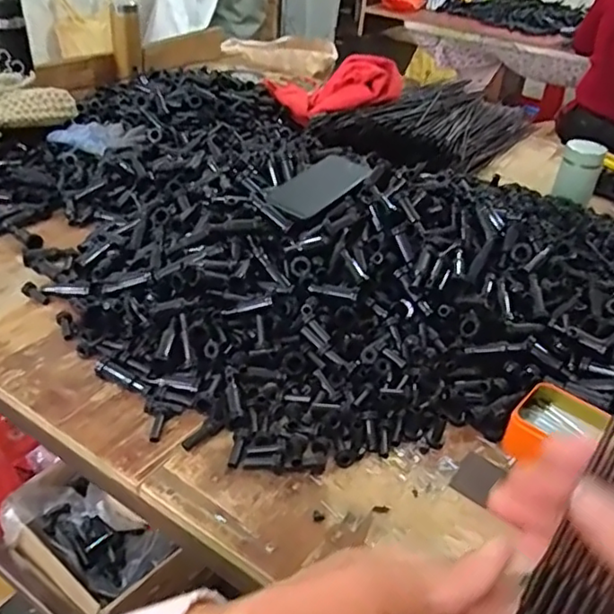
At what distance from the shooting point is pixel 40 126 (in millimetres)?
1020

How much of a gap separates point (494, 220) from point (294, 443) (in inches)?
16.47

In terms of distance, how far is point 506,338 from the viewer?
656 millimetres

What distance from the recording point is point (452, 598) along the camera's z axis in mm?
239

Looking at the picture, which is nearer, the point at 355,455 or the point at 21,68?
the point at 355,455

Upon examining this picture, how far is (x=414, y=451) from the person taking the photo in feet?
1.96

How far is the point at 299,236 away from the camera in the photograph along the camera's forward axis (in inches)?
29.26

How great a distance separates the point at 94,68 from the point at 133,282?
800 millimetres

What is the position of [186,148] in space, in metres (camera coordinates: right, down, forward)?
(-0.195, -0.256, 0.981)

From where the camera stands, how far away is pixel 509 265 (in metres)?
0.74

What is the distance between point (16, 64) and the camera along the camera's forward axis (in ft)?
3.73

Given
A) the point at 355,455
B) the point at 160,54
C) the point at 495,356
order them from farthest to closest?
the point at 160,54 → the point at 495,356 → the point at 355,455

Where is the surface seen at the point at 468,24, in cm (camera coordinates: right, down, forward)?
(61.6, -107.9, 231.9)

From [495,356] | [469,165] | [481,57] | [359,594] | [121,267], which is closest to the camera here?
[359,594]

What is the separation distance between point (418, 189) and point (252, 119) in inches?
16.91

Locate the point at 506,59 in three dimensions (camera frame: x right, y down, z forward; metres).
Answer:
(0.725, -0.897, 2.201)

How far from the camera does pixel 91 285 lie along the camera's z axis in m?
0.74

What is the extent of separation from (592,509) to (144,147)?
0.92m

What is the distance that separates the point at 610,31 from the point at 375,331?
1.54 metres

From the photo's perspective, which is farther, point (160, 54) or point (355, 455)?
point (160, 54)

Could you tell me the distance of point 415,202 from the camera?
78.0 cm

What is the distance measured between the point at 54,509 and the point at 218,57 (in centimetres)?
112.5

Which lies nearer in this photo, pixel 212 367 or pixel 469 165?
pixel 212 367
